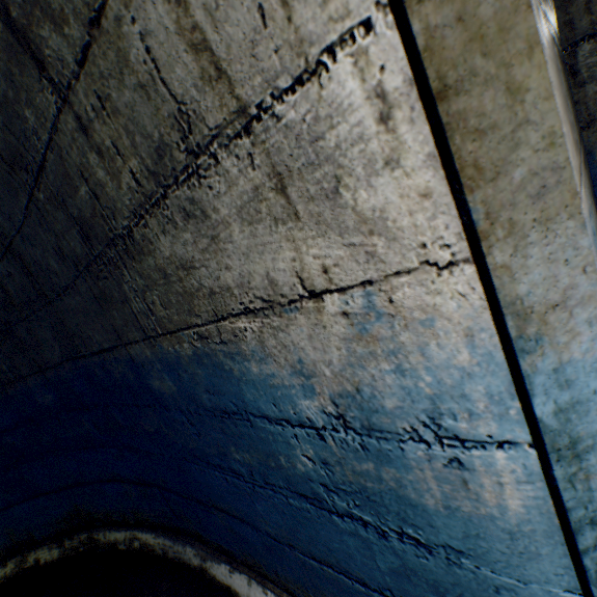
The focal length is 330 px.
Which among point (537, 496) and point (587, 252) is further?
point (537, 496)

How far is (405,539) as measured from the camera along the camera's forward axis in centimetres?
83

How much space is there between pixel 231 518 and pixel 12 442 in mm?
2273

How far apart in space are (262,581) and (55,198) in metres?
2.02

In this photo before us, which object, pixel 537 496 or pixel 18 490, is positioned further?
pixel 18 490

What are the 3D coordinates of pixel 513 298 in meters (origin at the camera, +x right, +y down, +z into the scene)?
(0.29, 0.00, 0.47)

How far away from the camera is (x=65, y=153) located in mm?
973

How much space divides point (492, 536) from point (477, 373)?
1.25 feet

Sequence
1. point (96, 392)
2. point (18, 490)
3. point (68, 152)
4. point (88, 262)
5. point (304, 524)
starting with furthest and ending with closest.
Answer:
1. point (18, 490)
2. point (96, 392)
3. point (88, 262)
4. point (304, 524)
5. point (68, 152)

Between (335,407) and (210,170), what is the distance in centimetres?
59

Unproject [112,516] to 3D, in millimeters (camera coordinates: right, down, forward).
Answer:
(-1528, 1794, 2630)

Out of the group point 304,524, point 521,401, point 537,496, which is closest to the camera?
point 521,401

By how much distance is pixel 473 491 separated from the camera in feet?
2.08

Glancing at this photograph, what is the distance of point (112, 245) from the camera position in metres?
1.08

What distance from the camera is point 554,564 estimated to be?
611 mm

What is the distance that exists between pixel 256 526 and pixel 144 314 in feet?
3.44

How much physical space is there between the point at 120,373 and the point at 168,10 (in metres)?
1.50

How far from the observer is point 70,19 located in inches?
27.2

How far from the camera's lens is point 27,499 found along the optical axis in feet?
9.13

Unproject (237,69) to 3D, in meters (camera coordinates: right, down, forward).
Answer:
(-0.10, -0.37, 0.55)

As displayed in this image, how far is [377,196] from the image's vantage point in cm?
50

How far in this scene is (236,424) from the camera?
1.11 m

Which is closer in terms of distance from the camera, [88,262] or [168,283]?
[168,283]
